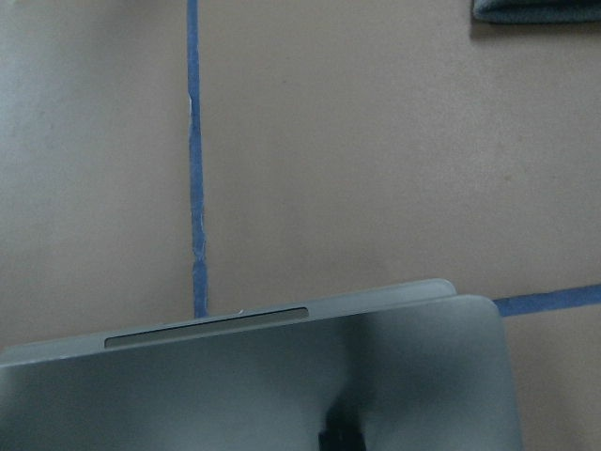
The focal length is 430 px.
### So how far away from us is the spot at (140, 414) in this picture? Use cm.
18.7 centimetres

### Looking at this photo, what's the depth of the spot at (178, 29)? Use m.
0.377 metres

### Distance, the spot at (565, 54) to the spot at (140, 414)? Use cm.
32.5 centimetres

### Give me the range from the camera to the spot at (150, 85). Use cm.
36.2 centimetres

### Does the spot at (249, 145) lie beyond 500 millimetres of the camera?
no

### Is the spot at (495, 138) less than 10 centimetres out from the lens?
no

